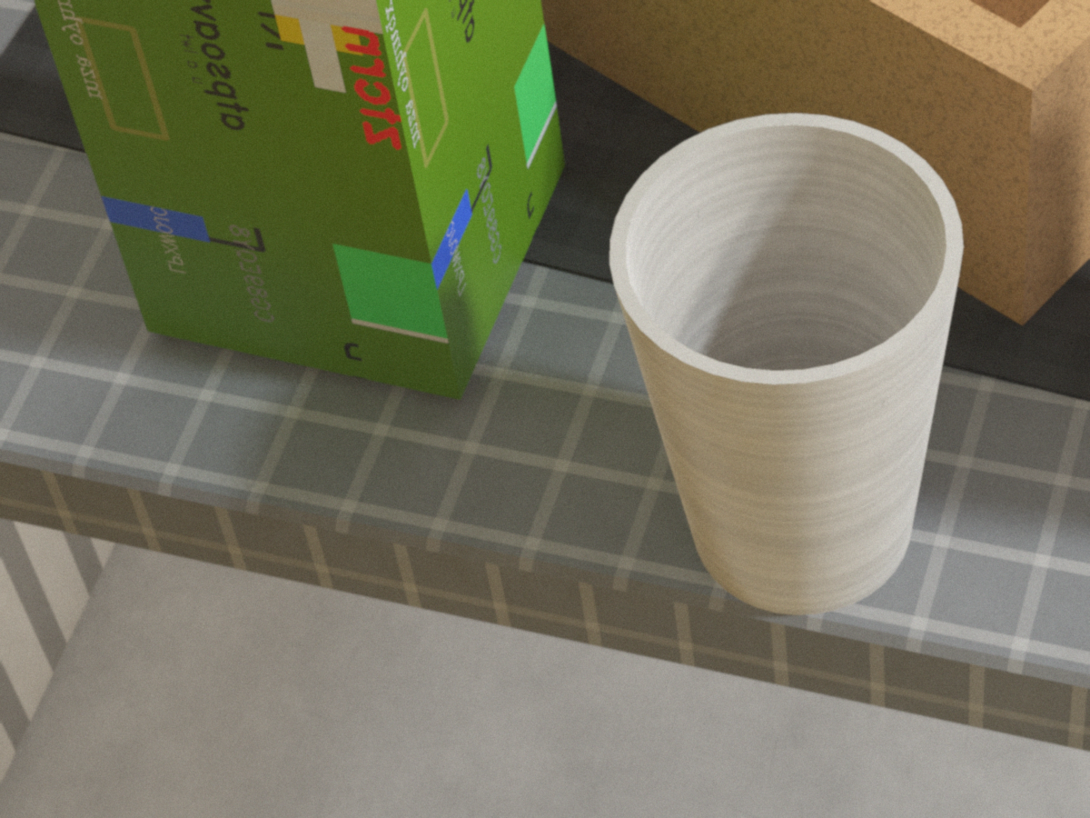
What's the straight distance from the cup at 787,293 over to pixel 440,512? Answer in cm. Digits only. 9.1
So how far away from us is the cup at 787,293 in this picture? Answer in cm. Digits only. 58.9
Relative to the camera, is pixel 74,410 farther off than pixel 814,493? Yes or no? Yes
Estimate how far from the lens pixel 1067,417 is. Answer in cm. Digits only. 62.1
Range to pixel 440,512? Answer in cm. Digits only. 62.3
